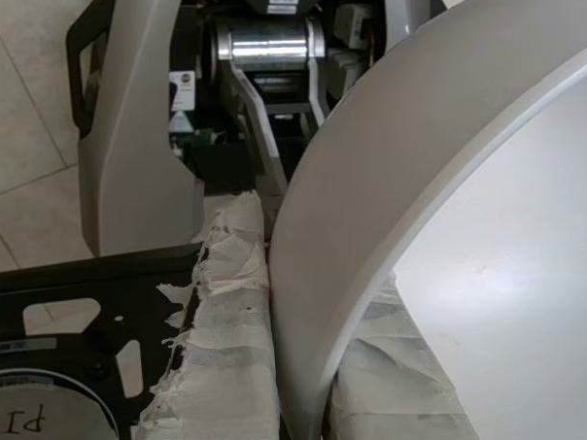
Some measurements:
Q1. Tell me if the point at 115,346 is beyond 0.12 meters from the camera.
A1. yes

Q2. checking depth order, the point at 525,225 or the point at 156,162 nearer the camera?
A2. the point at 525,225

Q3. How far off is the point at 7,50 from whoever took this picture?
A3. 1.010 meters

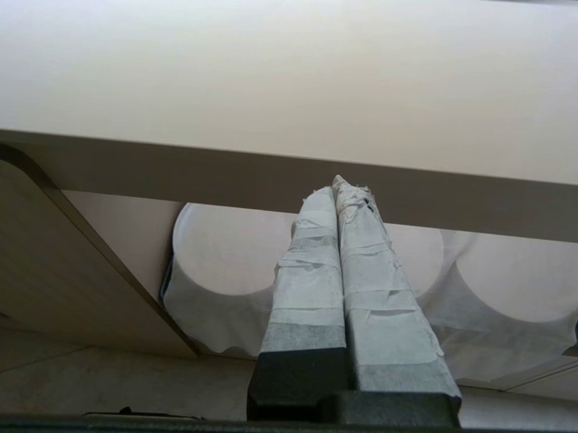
Q4. Tell me if the point at 126,267 is beyond 1.3 meters from the camera.
A4. no

Q5. checking depth order, the point at 454,223 or the point at 114,355 nearer the camera?
A5. the point at 454,223

Q6. How far off is the point at 248,66 from whoever took this picture?
A6. 0.346 meters

